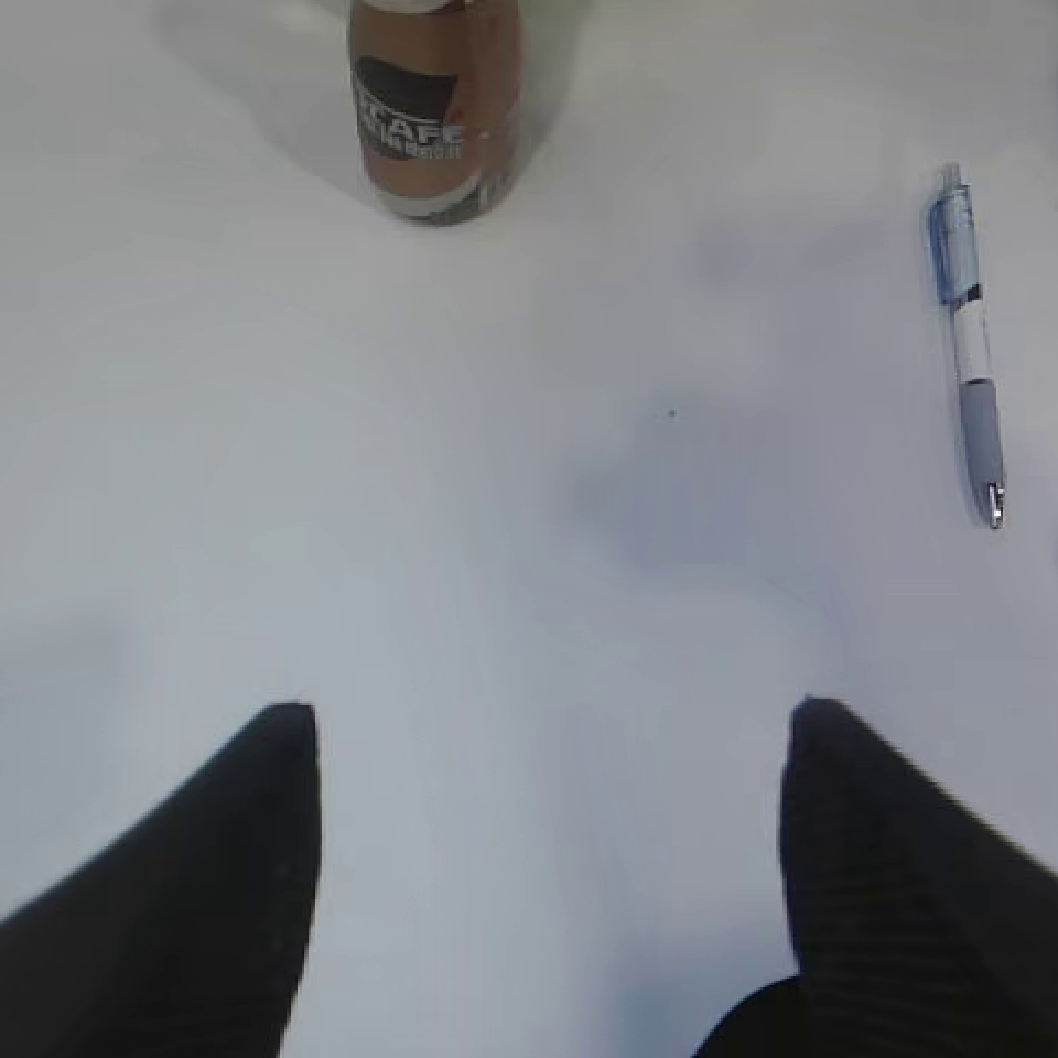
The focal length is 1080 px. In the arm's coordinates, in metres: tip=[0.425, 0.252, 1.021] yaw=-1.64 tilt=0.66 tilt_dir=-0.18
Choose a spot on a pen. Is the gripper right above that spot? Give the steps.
Pen: at (955, 230)
Where the gripper would land: (477, 803)
Error right in the image ≈ 0.180 m
Error up in the image ≈ 0.215 m
Image right, in the arm's axes = (cos(yaw), sin(yaw)) = (cos(-1.64), sin(-1.64)) = (-0.069, -0.998)
Image up, in the arm's axes = (-sin(yaw), cos(yaw)) = (0.998, -0.069)
Move = error right × image right + error up × image up = 0.180 × (-0.069, -0.998) + 0.215 × (0.998, -0.069) = (0.202, -0.194) m
New position = tip + move = (0.425, 0.252) + (0.202, -0.194) = (0.627, 0.058) m
Distance to move = √(0.202² + (-0.194)²) = 0.280 m
Lined up (within 0.02 m)? 0.280 ≥ 0.02, so no
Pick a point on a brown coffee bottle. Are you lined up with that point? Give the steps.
Brown coffee bottle: at (435, 65)
Where the gripper would land: (477, 803)
Error right in the image ≈ -0.021 m
Error up in the image ≈ 0.214 m
Image right, in the arm's axes = (cos(yaw), sin(yaw)) = (cos(-1.64), sin(-1.64)) = (-0.069, -0.998)
Image up, in the arm's axes = (-sin(yaw), cos(yaw)) = (0.998, -0.069)
Move = error right × image right + error up × image up = -0.021 × (-0.069, -0.998) + 0.214 × (0.998, -0.069) = (0.215, 0.006) m
New position = tip + move = (0.425, 0.252) + (0.215, 0.006) = (0.640, 0.258) m
Distance to move = √(0.215² + 0.006²) = 0.215 m
Lined up (within 0.02 m)? 0.215 ≥ 0.02, so no
